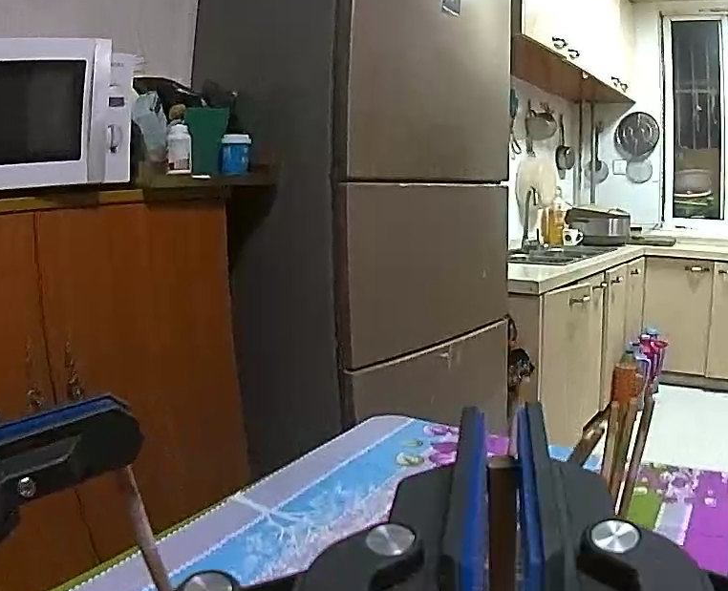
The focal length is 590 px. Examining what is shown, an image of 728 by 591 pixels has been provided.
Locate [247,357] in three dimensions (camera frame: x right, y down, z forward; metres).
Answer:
(-0.268, 0.139, 1.321)

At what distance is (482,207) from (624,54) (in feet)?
7.655

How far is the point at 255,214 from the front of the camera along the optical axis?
4.049 feet

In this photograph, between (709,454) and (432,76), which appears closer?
(432,76)

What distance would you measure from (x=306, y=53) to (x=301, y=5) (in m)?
0.112

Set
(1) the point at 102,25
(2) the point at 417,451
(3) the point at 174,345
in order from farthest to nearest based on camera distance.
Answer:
(1) the point at 102,25, (3) the point at 174,345, (2) the point at 417,451

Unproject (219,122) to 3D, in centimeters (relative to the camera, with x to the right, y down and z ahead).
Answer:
(-29.2, -32.7, 108.4)

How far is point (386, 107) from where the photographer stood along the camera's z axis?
1067 millimetres

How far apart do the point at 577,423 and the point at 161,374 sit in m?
1.753

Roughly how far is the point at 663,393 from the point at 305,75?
2.616 m

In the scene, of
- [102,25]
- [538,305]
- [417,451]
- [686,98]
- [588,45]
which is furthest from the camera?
[686,98]

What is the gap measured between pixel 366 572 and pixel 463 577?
13mm

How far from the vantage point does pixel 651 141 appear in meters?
3.152

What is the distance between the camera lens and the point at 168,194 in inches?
40.76

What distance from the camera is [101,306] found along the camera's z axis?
0.951 meters

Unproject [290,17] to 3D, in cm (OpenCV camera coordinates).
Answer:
(-17.3, -55.8, 110.3)

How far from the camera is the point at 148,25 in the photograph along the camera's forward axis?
1288 mm

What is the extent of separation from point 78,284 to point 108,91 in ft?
1.030

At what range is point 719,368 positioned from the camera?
2.726 meters

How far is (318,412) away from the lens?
1173mm

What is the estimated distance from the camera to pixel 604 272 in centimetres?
232.6

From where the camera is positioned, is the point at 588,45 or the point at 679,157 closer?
the point at 588,45

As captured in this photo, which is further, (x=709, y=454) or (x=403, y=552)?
(x=709, y=454)
